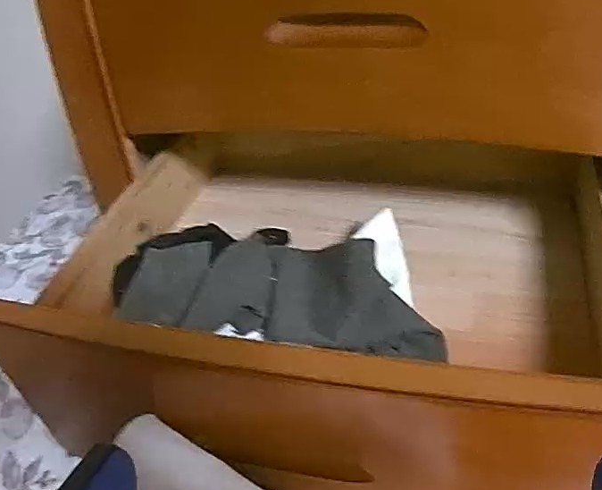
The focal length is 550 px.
1. At what distance from the camera does the surface at column 45, row 393 appear (millimeters)?
306 millimeters
2. the depth at the surface at column 349, row 369 (millimeters)?
215 millimeters
3. Which has the larger depth value, the surface at column 217, row 415 or the surface at column 471, row 333?
The surface at column 471, row 333
4. The surface at column 135, row 283 — depth (millimeters)?
368 millimeters
5. The surface at column 415, row 238 closer than the surface at column 513, row 435? Yes or no?
No
6. How far is the surface at column 349, row 369 away from the surface at column 471, row 333 (millimeters)?
161 millimeters
